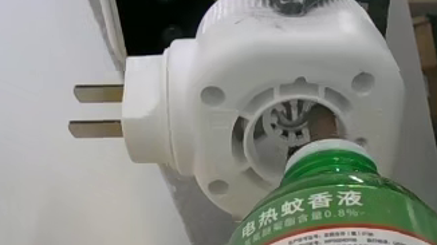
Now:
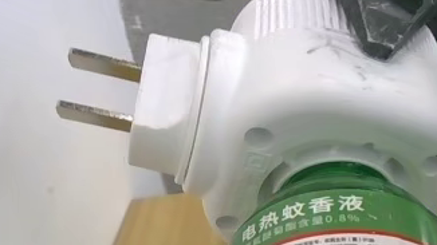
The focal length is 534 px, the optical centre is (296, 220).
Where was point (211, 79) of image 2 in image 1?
moved
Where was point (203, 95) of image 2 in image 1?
moved
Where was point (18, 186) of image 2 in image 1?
out of view
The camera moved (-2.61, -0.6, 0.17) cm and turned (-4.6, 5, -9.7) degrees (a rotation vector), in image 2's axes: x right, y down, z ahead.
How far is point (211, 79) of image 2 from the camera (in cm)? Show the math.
Same point in image 1: it moved, so can't triangulate
Estimated depth ~ 9.4 cm
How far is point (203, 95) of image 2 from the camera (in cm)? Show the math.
Same point in image 1: it moved, so can't triangulate
Estimated depth ~ 9.4 cm
